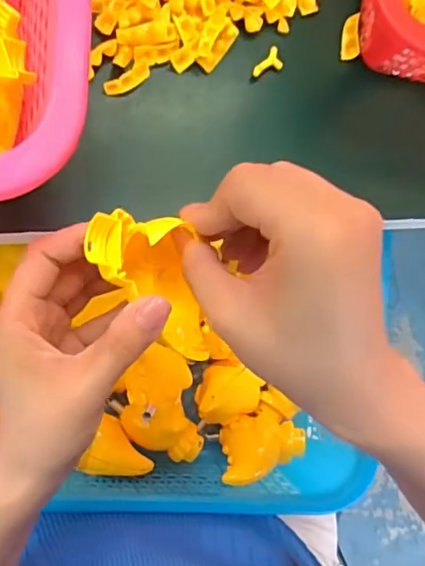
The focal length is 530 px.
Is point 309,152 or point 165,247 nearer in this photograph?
point 165,247

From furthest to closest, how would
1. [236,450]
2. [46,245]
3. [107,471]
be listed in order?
1. [236,450]
2. [107,471]
3. [46,245]

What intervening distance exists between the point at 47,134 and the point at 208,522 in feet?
0.908

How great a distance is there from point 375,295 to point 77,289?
0.475ft

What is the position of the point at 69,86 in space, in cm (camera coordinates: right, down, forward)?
(-6.2, -8.1, 23.8)

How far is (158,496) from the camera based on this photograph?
0.362 metres

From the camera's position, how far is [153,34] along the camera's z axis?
339 mm

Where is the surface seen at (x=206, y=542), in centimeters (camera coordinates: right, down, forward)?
(-0.3, 18.1, 34.8)

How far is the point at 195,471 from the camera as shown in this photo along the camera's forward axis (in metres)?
0.415

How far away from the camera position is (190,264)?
238 millimetres

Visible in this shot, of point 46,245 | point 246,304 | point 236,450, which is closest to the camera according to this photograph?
point 246,304

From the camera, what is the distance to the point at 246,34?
1.210 feet

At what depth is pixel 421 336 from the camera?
1.231 m

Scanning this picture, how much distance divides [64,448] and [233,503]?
0.183 m

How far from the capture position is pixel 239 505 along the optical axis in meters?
0.367

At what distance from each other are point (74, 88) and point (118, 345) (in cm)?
11.1

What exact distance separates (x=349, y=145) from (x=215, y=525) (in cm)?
30.1

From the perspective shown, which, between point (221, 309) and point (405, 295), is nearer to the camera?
point (221, 309)

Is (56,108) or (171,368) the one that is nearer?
(56,108)

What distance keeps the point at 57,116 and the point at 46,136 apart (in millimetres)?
10

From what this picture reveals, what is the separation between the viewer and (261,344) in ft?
0.716

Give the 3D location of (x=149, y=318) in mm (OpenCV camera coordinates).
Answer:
(-28, 16, 229)

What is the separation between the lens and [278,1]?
36.2cm
